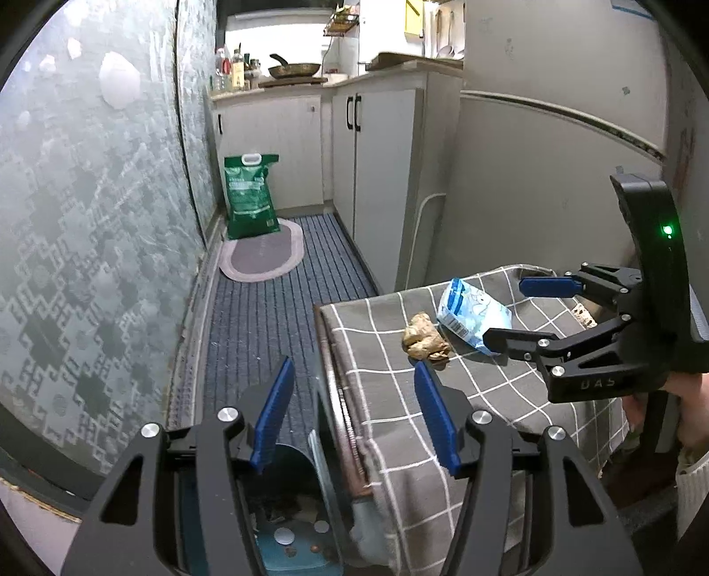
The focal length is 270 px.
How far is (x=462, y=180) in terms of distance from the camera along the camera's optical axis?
1.562 feet

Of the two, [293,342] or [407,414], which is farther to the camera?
[293,342]

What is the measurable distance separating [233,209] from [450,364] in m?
1.285

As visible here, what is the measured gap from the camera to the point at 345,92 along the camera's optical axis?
888 mm

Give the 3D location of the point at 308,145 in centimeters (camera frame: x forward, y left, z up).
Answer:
(121.8, 21.8, 74.7)

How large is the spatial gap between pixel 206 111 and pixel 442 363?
1.464 meters

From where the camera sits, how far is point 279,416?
3.55 inches

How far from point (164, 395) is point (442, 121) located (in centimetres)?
83.8

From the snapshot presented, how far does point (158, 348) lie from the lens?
49.0cm

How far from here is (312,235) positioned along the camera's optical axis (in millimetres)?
1307

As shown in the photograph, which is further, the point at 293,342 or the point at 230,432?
the point at 293,342

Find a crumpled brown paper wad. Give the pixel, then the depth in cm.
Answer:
(423, 342), 21.8 cm

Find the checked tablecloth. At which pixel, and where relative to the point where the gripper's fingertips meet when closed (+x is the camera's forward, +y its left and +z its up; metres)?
(488, 399), offset (0.057, -0.110, -0.050)

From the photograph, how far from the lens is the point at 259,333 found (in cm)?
82.2

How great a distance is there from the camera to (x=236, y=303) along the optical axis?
3.049 ft

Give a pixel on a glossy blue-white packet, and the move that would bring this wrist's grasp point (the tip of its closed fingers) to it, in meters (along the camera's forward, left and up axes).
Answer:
(472,316), offset (0.101, -0.111, 0.014)

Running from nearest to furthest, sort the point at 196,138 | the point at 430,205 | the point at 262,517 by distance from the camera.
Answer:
the point at 262,517 → the point at 430,205 → the point at 196,138

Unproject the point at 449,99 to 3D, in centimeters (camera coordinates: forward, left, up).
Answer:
(42.8, -20.1, 39.8)

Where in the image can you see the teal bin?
[284,532]

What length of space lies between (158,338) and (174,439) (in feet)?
1.911

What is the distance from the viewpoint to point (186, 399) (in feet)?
1.784
